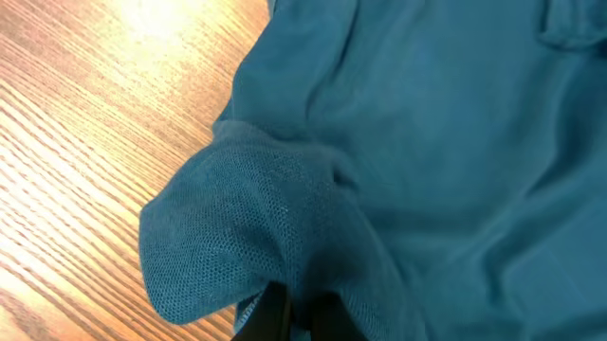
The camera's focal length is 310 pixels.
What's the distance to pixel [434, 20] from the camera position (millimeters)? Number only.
226

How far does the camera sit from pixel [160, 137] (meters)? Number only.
0.218

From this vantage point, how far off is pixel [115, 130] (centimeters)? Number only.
21.2

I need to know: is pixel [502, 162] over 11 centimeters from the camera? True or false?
True

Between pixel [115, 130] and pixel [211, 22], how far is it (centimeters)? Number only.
10.2

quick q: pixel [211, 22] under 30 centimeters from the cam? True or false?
True

